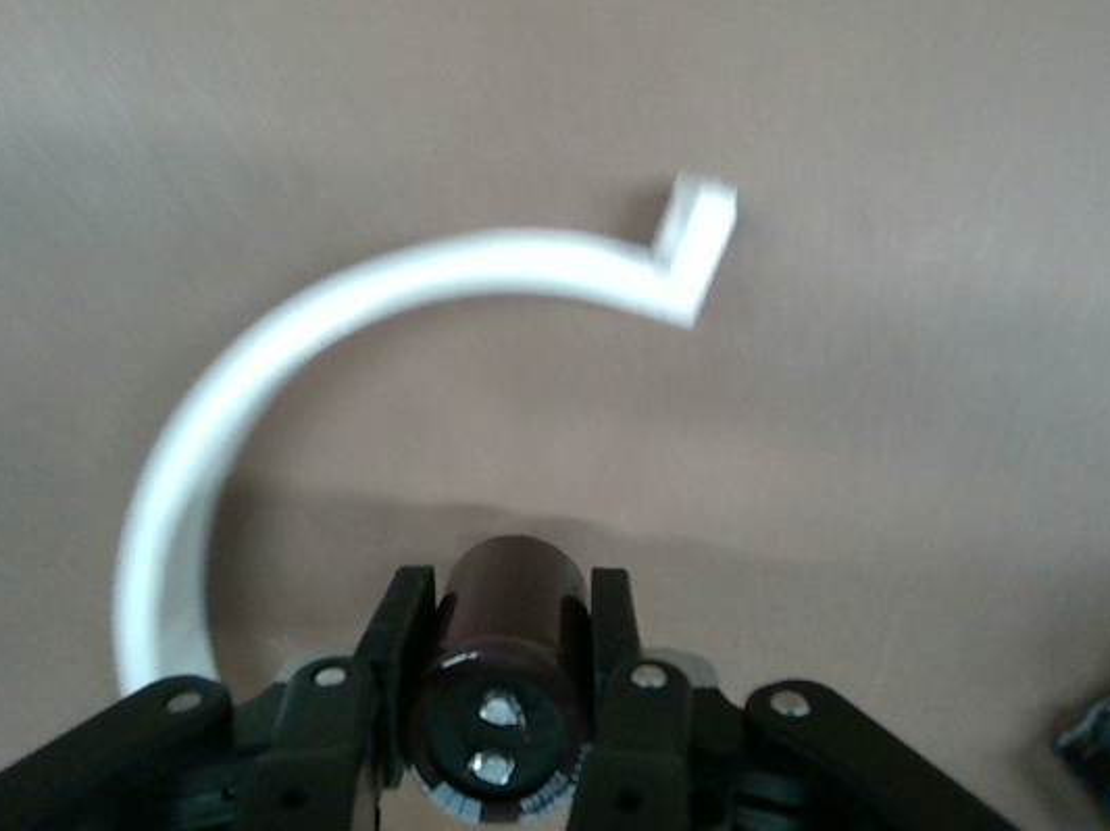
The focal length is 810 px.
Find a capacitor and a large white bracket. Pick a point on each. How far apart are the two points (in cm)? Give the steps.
Capacitor: pixel (500, 707), depth ≈ 12.1 cm
Large white bracket: pixel (659, 280), depth ≈ 15.6 cm
Difference across the image ≈ 7.2 cm
Depth difference = 15.6 - 12.1 = 3.5 cm
Distance = √(difference across the image² + depth difference²) = √(7.2² + 3.5²) = 8.0 cm
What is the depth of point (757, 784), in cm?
10.5
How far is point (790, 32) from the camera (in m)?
0.170
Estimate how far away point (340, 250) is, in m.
0.170
